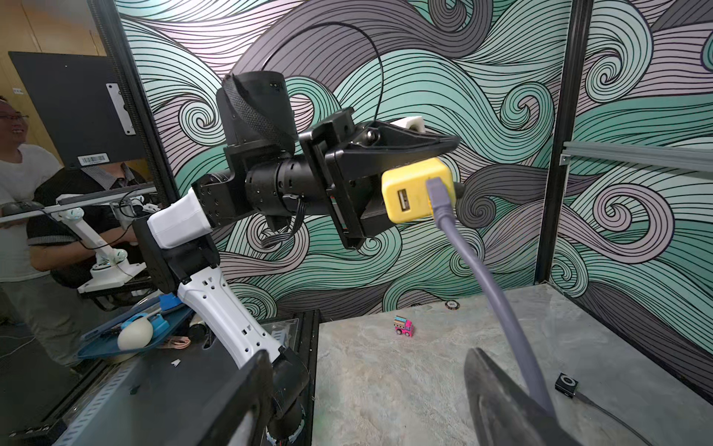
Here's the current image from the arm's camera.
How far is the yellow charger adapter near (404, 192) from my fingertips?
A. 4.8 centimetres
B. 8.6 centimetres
B.
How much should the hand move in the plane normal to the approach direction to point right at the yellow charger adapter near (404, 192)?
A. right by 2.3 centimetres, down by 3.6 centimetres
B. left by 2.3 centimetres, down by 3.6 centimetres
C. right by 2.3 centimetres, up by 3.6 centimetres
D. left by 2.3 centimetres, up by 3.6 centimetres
C.
